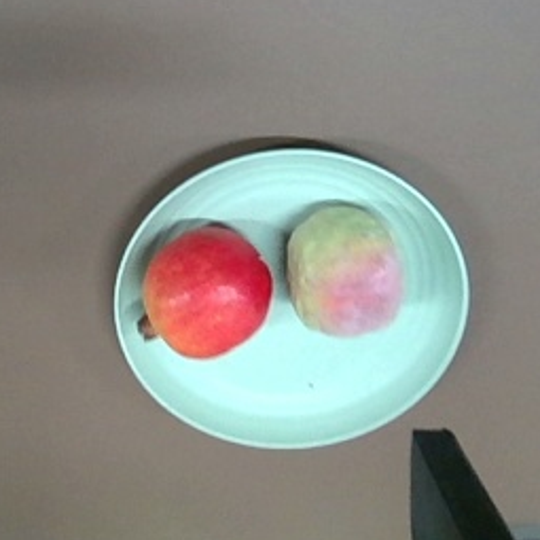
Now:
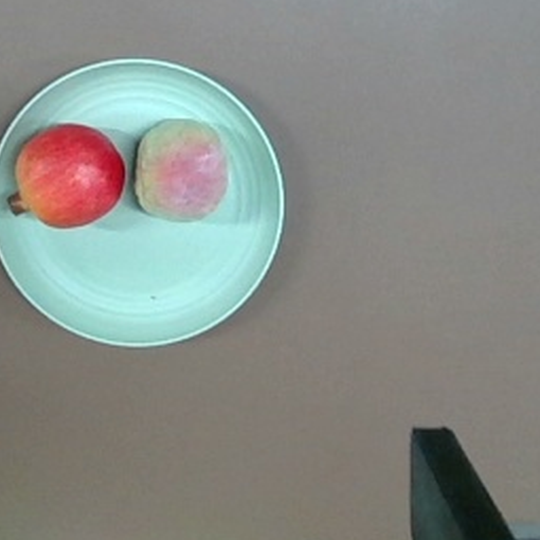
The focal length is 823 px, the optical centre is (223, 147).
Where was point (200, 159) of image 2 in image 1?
[374, 278]
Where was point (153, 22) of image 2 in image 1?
[292, 90]
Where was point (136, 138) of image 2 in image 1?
[283, 231]
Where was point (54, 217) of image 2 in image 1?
[194, 350]
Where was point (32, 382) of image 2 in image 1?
[179, 474]
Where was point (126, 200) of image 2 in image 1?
[272, 296]
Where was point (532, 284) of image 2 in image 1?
out of view
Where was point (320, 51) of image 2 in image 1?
[508, 106]
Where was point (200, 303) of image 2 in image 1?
[366, 398]
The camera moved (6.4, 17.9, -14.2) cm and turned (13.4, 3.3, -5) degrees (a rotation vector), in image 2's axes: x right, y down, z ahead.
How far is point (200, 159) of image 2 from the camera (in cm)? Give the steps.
Match in image 1: (374, 278)
Lens distortion: small
With the camera's turn undone = (374, 278) rotated by (-13.4, -3.3, 5) degrees = (313, 496)
Disparity in y = 496 - 159 = 337 px
Pixels from centre = 496 - 147 = 349 px
Depth = (focal length × move down - pixels from centre × move ahead) / disparity = (823 × 17.9 - 349 × (-14.2)) / 337 = (14731.7 - (-4955.8)) / 337 = 19687.5 / 337 = 58.4 cm
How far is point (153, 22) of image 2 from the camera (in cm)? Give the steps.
Match in image 1: (292, 90)
Lens distortion: small
With the camera's turn undone = (292, 90) rotated by (-13.4, -3.3, 5) degrees = (241, 288)
Disparity in y = 288 - 22 = 266 px
Pixels from centre = 288 - 147 = 141 px
Depth = (focal length × move down - pixels from centre × move ahead) / disparity = (823 × 17.9 - 141 × (-14.2)) / 266 = (14731.7 - (-2002.2)) / 266 = 16733.9 / 266 = 62.9 cm
